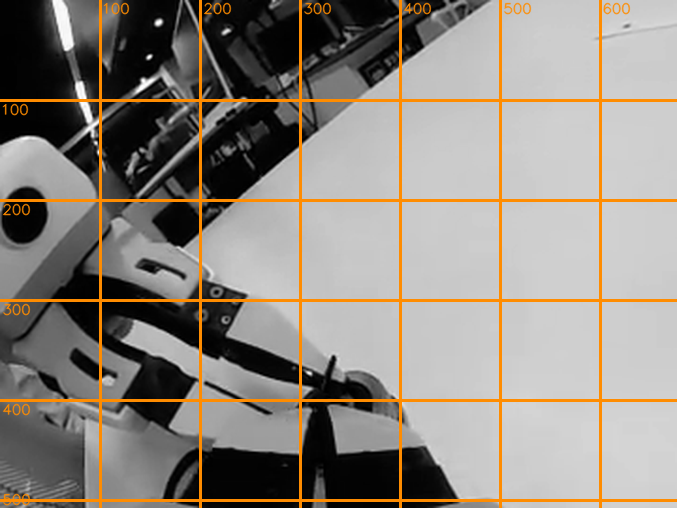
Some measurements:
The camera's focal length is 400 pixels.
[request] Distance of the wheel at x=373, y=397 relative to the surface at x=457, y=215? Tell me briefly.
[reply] approx 12.9 cm
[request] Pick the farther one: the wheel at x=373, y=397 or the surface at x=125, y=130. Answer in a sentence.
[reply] The surface at x=125, y=130 is the farther one.
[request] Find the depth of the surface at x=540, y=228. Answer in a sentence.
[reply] The depth is 17.3 cm.
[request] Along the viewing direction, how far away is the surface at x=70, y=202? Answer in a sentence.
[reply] Its depth is about 13.9 cm.
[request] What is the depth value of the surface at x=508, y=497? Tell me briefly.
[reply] 9.2 cm or so.
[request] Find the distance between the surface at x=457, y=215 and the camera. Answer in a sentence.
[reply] It's roughly 22.5 cm from the lens.
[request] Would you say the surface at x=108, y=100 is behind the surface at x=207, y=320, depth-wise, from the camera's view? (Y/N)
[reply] Y.
